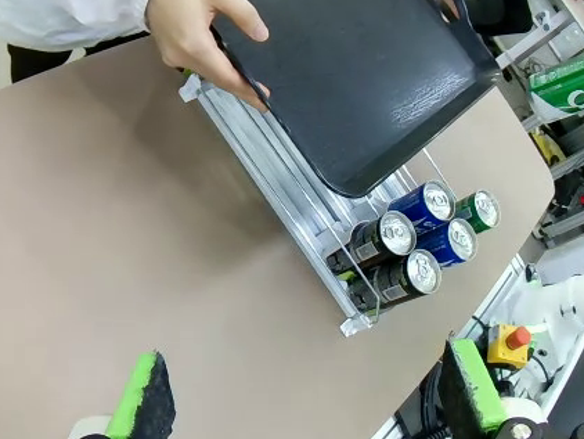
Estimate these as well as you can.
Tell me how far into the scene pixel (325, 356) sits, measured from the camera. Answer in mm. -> Approximately 595 millimetres.
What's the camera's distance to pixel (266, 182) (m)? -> Roughly 0.629 metres.
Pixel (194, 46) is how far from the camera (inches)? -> Roughly 14.7 inches.
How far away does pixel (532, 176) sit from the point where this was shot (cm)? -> Depth: 98.3 centimetres.
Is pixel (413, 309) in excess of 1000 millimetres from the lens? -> No.
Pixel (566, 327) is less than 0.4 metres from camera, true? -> No.
